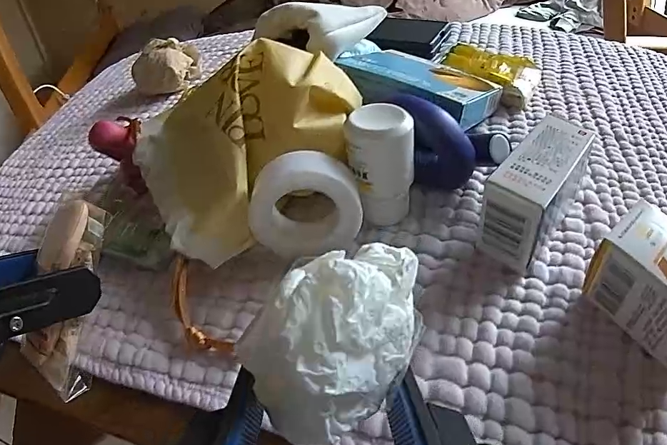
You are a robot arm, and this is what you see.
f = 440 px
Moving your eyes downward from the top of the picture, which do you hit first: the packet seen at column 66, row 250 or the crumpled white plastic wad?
the packet
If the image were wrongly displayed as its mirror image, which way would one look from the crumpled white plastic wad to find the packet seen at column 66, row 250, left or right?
right
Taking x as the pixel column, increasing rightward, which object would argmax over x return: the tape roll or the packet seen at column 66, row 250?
the tape roll
